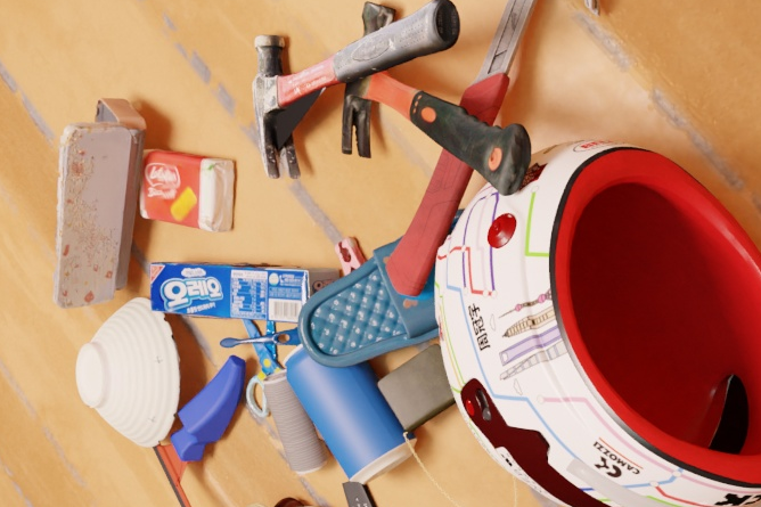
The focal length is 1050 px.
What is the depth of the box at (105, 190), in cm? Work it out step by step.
Edge pixels: (104, 99), (94, 304)
Physical size across the line of sight ≈ 22.8 cm
Apparent size = sqrt((104 - 94)^2 + (304 - 99)^2) = 205 px
Distance = focal length * physical size / apparent size = 1050 * 22.8 / 205 = 116.8 cm
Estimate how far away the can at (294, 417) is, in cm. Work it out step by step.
Edge pixels: (266, 377), (316, 471)
Physical size across the line of sight ≈ 11.2 cm
Apparent size = sqrt((316 - 266)^2 + (471 - 377)^2) = 106 px
Distance = focal length * physical size / apparent size = 1050 * 11.2 / 106 = 110.9 cm
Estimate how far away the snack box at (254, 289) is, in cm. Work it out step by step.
Edge pixels: (149, 271), (335, 280)
Physical size across the line of sight ≈ 19.7 cm
Apparent size = sqrt((335 - 149)^2 + (280 - 271)^2) = 186 px
Distance = focal length * physical size / apparent size = 1050 * 19.7 / 186 = 111.2 cm
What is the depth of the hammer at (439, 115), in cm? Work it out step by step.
Edge pixels: (342, 136), (529, 136)
Physical size across the line of sight ≈ 15.1 cm
Apparent size = 529 - 342 = 187 px
Distance = focal length * physical size / apparent size = 1050 * 15.1 / 187 = 84.8 cm
